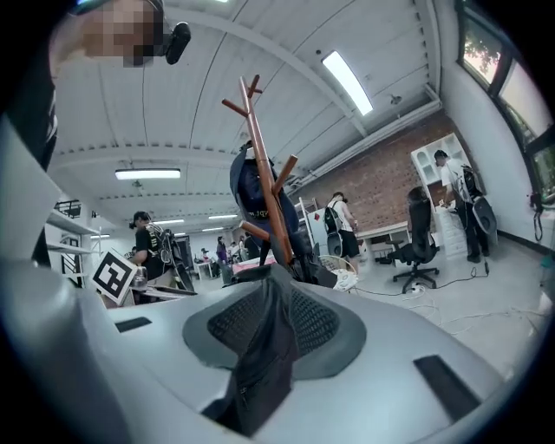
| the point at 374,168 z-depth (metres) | 2.402 |
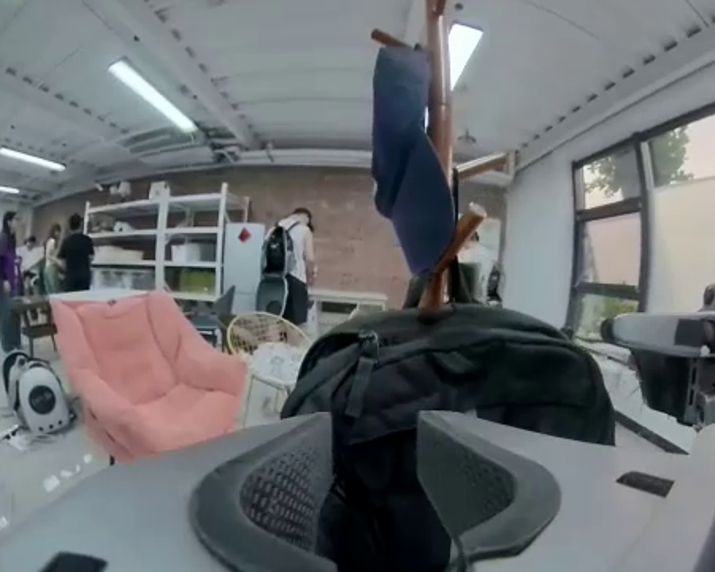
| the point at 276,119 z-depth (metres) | 2.629 |
